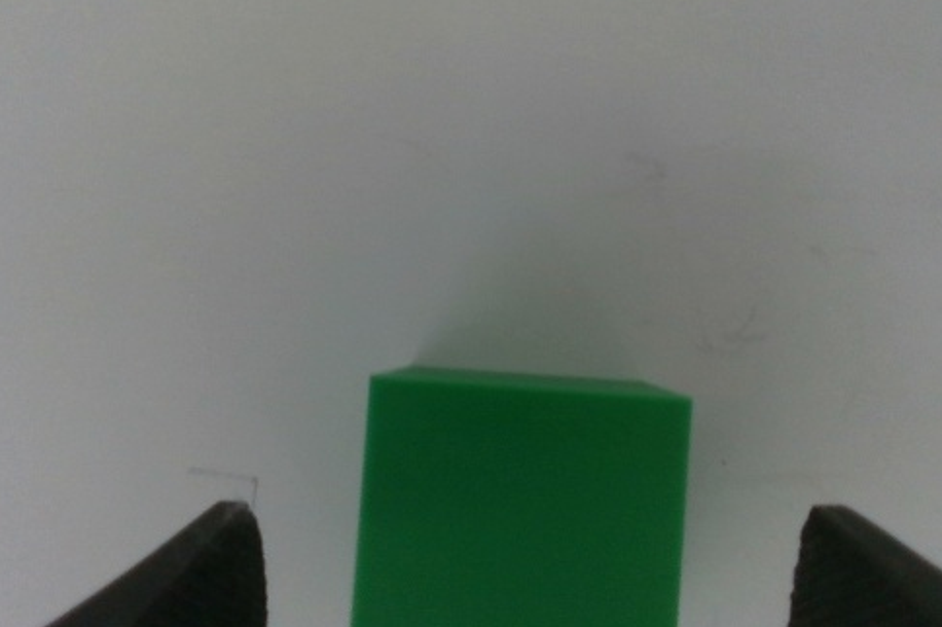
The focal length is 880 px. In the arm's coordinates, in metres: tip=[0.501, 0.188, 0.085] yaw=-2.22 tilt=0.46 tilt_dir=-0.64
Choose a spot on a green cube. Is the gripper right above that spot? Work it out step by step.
Green cube: at (522, 524)
Going straight down, the gripper lands at: (519, 561)
Error right in the picture ≈ 0.001 m
Error up in the picture ≈ 0.006 m
Picture right, in the arm's axes = (cos(yaw), sin(yaw)) = (cos(-2.22), sin(-2.22)) = (-0.605, -0.797)
Picture up, in the arm's axes = (-sin(yaw), cos(yaw)) = (0.797, -0.605)
Move = error right × picture right + error up × picture up = 0.001 × (-0.605, -0.797) + 0.006 × (0.797, -0.605) = (0.004, -0.004) m
Goal = tip + move = (0.501, 0.188) + (0.004, -0.004) = (0.505, 0.184) m
Length of the move = √(0.004² + (-0.004)²) = 0.006 m
Lined up (within 0.02 m)? 0.006 < 0.02, so yes
